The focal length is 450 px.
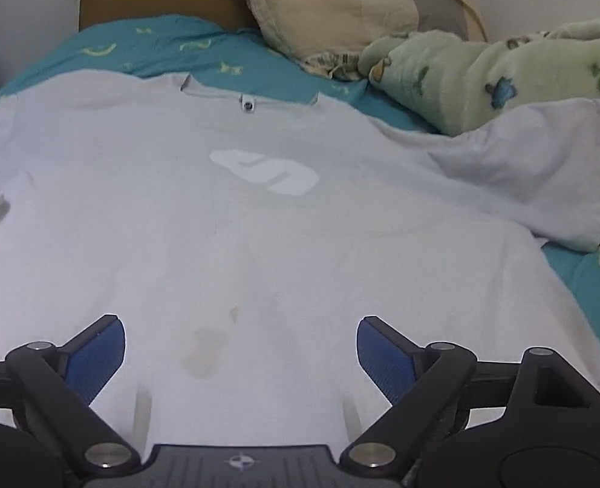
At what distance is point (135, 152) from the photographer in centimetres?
36.2

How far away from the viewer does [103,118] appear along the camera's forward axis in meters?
0.398

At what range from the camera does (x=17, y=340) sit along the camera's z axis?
0.186m

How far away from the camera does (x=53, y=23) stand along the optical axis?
3.163 ft

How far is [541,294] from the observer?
340 millimetres

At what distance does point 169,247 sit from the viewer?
27.3 cm

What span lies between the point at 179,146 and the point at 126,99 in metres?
0.117

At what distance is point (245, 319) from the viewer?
0.779 feet

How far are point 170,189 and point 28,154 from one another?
5.15 inches

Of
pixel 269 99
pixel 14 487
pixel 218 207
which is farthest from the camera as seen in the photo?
pixel 269 99

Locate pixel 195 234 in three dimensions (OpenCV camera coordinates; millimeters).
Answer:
(-68, -6, 291)

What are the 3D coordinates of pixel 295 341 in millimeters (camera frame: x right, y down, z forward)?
(-2, 51, 233)

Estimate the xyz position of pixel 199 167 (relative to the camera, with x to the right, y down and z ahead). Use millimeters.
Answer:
(-82, -63, 361)

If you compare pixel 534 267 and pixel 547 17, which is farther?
pixel 547 17

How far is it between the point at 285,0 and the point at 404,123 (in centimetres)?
36.3

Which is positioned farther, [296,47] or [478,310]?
[296,47]

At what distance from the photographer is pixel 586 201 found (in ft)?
1.475

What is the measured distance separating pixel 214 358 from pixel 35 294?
0.344 ft

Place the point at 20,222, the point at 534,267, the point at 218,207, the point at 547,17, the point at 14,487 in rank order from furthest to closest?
the point at 547,17 → the point at 534,267 → the point at 218,207 → the point at 20,222 → the point at 14,487

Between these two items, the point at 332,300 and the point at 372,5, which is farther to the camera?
the point at 372,5

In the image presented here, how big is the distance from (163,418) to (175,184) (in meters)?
0.200

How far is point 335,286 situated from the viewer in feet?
0.902

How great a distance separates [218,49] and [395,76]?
0.320 m
